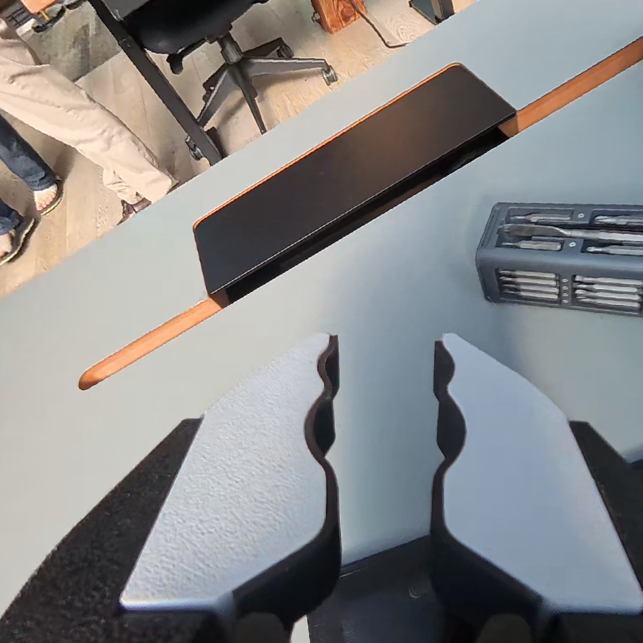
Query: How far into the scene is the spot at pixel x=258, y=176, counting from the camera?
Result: 429 millimeters
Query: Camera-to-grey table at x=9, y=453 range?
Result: 368 millimeters
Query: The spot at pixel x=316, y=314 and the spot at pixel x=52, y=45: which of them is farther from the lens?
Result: the spot at pixel x=52, y=45
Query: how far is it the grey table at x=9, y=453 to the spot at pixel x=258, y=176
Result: 286 millimeters
